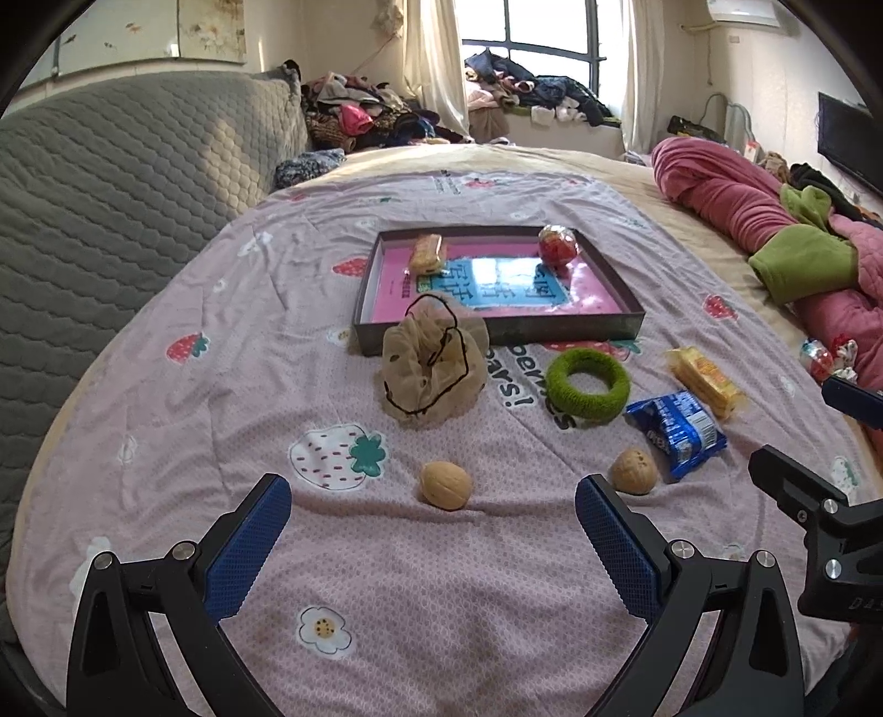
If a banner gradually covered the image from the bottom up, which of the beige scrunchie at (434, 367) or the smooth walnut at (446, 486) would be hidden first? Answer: The smooth walnut.
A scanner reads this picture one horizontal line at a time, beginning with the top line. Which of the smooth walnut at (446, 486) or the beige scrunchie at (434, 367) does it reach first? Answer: The beige scrunchie.
